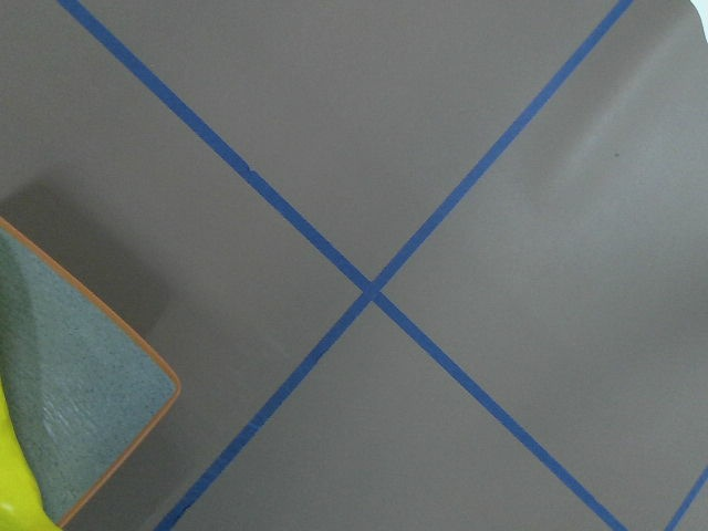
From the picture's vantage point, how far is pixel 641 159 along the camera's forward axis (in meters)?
0.478

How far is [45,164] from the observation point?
34.7cm

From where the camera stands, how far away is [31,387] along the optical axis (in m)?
0.307

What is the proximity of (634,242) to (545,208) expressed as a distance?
0.333 ft

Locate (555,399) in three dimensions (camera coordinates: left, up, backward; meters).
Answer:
(-0.184, -0.120, -0.466)

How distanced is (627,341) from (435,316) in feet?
0.657

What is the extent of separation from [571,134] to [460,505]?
0.340 m

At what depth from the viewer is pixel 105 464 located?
0.310m

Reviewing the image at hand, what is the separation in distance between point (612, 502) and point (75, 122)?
56.2cm

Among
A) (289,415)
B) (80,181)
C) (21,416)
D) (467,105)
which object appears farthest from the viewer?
(467,105)

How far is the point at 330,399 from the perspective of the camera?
409 mm

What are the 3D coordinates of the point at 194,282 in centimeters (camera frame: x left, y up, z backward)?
(11.7, -1.1, -37.7)

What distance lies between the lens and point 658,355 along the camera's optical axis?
0.495 m

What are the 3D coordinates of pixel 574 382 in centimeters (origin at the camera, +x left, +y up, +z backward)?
(-20.3, -10.5, -47.1)

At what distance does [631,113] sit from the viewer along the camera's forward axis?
0.473 m

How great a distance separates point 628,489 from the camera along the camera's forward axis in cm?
49.4

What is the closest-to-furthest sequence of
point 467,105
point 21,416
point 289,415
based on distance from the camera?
point 21,416 < point 289,415 < point 467,105

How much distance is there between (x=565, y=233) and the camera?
46.0 centimetres

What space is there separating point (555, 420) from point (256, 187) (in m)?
0.336

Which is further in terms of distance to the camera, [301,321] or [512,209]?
[512,209]

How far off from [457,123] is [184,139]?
21.8cm

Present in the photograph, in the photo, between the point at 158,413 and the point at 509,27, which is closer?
the point at 158,413

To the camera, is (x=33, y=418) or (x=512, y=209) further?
(x=512, y=209)
